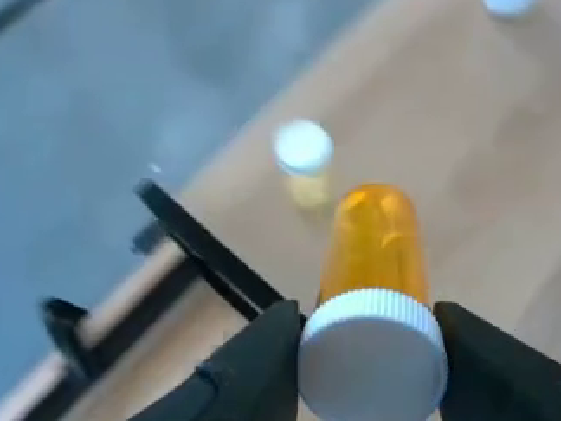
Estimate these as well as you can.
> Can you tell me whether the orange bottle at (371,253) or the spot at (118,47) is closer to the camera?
the orange bottle at (371,253)
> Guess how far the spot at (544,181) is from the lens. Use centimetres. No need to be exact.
around 32 cm
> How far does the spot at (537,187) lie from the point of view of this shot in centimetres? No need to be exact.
around 32 cm
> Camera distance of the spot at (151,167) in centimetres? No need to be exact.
around 150 cm
